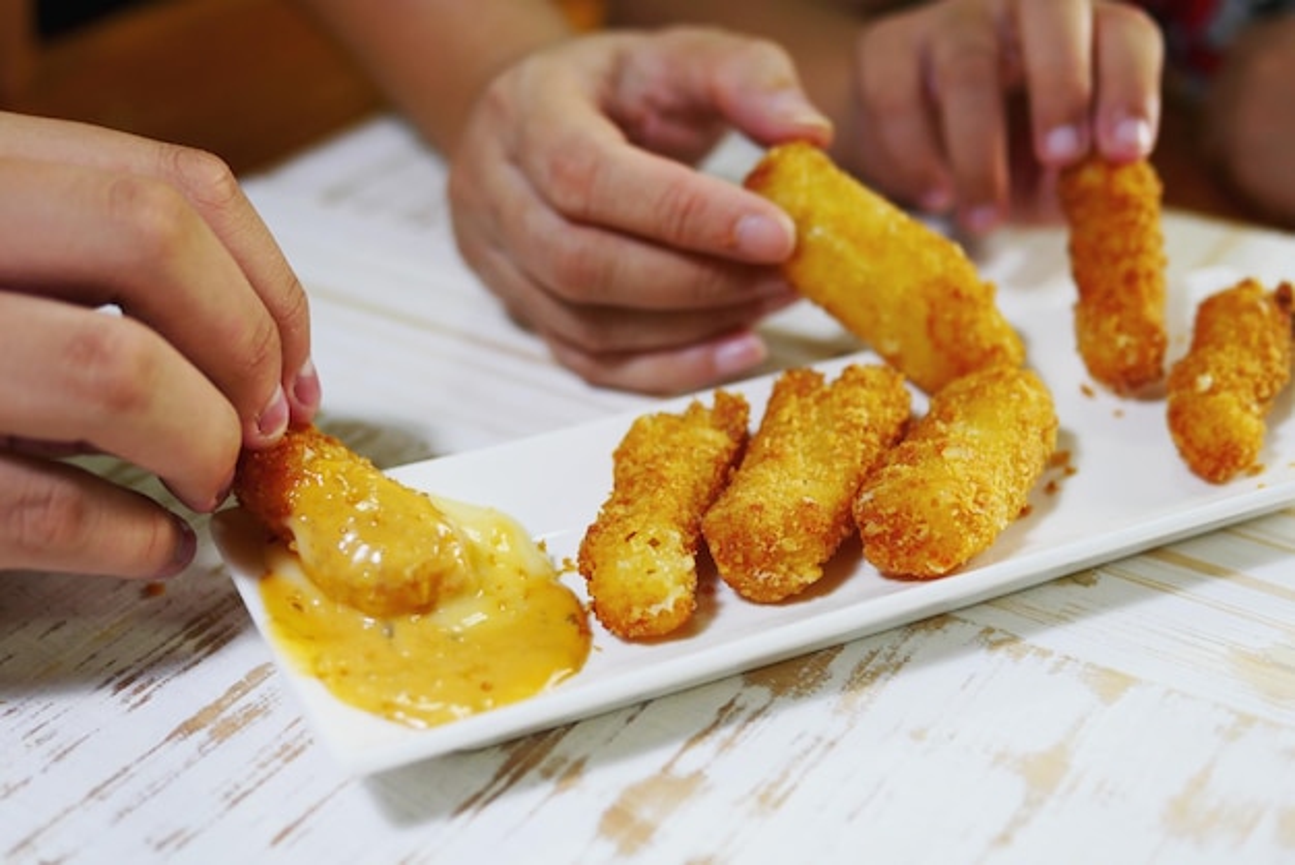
Measured across, the dipping sauce comes to fifty-five millimetres.
The width of the fried chicken nugget @ column 884, row 272 is twenty-eight millimetres.
At its longest, the fried chicken nugget @ column 884, row 272 measures roughly seventy-three millimetres.
The dipping sauce has a depth from the camera of three hundred sixty-four millimetres.
